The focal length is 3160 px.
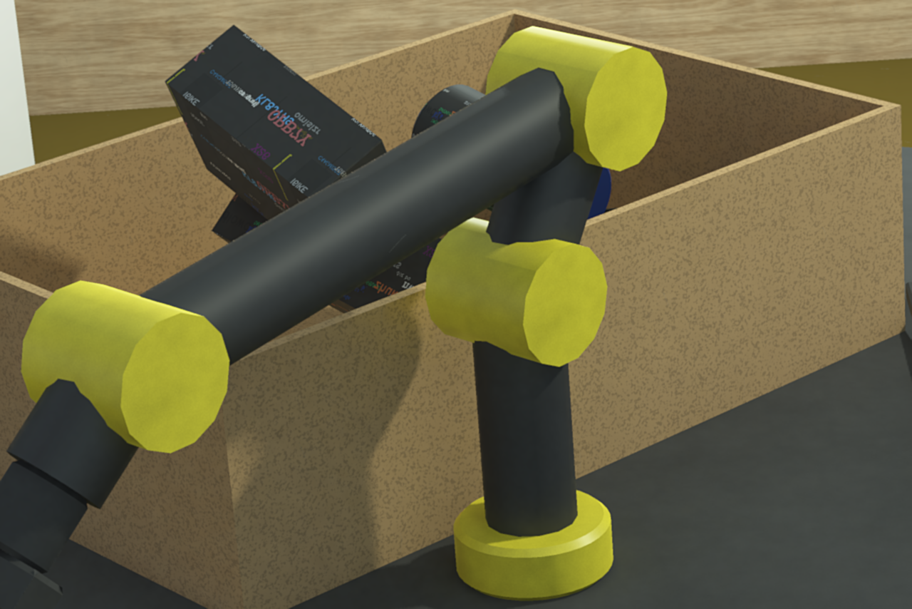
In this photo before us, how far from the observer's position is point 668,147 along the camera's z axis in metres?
2.387

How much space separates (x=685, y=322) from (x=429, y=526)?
24.1 cm

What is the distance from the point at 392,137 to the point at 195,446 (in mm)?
584

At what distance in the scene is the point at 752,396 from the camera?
2170 mm

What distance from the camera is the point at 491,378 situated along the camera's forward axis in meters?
1.885

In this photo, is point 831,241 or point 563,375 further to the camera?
point 831,241

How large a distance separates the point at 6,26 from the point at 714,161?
2.110m

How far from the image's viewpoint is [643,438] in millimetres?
2106

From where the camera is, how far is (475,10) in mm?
4873

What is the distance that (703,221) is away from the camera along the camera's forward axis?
2095mm

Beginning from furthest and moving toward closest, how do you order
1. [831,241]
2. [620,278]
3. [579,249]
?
[831,241] → [620,278] → [579,249]

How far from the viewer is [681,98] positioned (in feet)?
7.742

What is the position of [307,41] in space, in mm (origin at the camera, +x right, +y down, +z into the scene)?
(-230, -408, 4893)

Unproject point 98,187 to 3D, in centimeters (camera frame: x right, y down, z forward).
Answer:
(-25.4, -8.3, 224.8)

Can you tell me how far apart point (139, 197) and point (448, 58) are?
0.987 ft

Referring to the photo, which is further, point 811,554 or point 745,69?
point 745,69

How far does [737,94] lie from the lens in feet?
7.586
